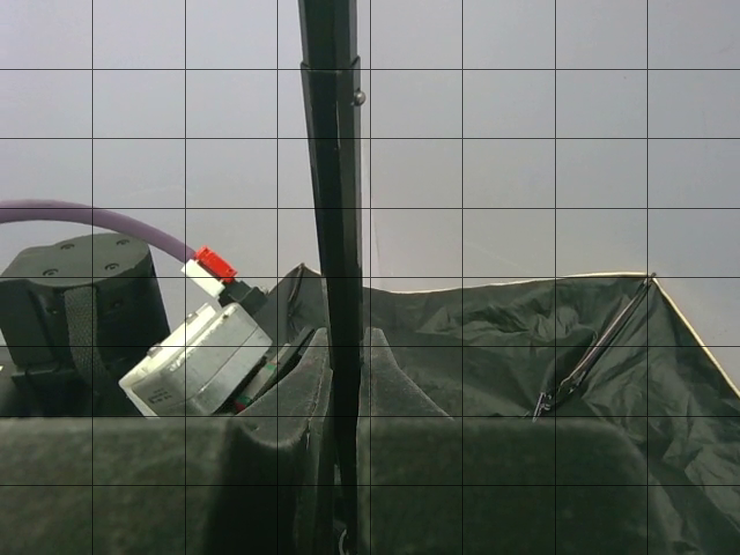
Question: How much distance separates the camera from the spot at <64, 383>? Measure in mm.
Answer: I'd estimate 230 millimeters.

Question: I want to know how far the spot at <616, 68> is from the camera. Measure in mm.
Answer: It's roughly 397 millimeters from the lens.

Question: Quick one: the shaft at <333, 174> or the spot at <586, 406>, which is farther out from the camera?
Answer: I think the spot at <586, 406>.

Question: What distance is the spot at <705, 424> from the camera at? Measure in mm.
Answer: Roughly 407 millimeters.

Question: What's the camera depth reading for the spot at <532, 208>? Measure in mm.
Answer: Approximately 532 millimeters.

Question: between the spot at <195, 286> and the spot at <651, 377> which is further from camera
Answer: The spot at <195, 286> is the more distant one.

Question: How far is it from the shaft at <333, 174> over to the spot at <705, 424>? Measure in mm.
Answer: Around 478 millimeters.

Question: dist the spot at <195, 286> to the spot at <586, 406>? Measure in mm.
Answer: Close to 561 millimeters.

